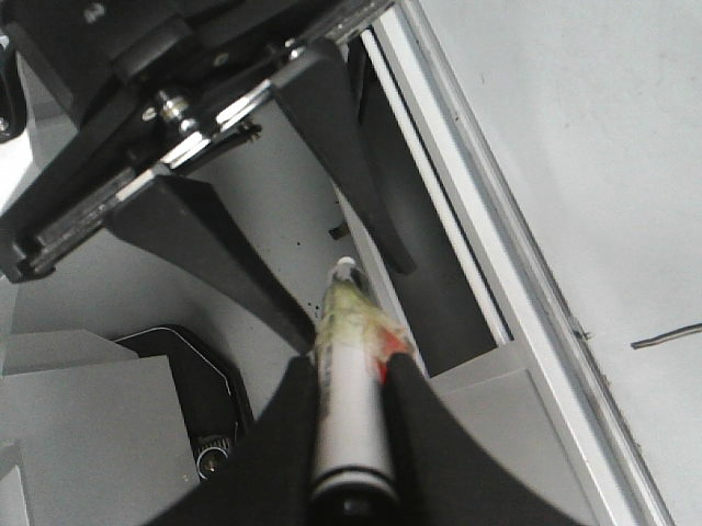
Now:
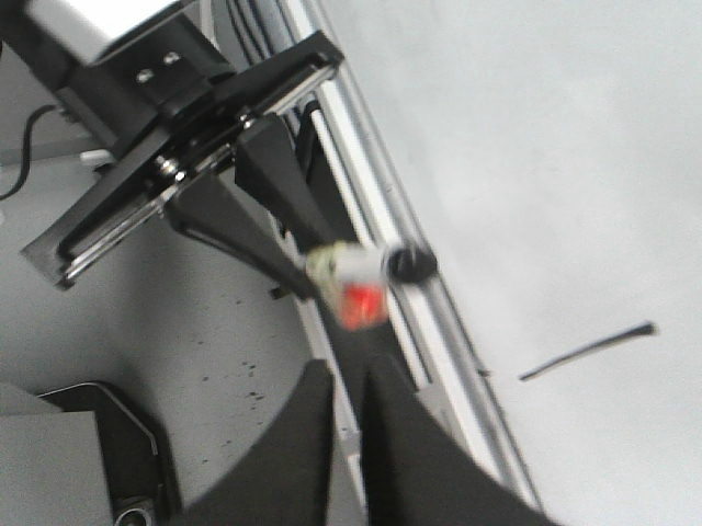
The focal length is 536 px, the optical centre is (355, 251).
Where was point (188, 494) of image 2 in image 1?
hidden
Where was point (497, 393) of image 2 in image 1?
[597, 357]
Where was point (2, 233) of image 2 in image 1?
hidden
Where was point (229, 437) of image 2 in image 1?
hidden
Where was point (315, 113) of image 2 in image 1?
[366, 34]
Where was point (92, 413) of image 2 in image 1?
[166, 357]
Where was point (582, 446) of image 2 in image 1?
out of view
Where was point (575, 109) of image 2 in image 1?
out of view
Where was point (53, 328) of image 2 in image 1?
[124, 275]
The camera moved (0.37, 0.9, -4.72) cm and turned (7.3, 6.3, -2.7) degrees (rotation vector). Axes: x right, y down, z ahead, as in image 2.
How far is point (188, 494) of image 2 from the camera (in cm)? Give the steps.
In image 1: hidden, so can't triangulate
Depth by eye ≈ 105.3 cm
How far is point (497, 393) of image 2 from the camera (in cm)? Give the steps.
In image 1: (597, 357)
Lens distortion: small
Corrected for the turn = (597, 357) rotated by (-7.3, -6.3, 2.7) degrees = (529, 434)
Shift in y = 434 - 393 = 41 px
Pixels from centre = 434 - 251 = 183 px
Depth = (focal length × move down - pixels from centre × move ahead) / shift = (536 × 0.9 - 183 × (-4.72)) / 41 = (482.4 - (-863.76)) / 41 = 1346.16 / 41 = 32.8 cm
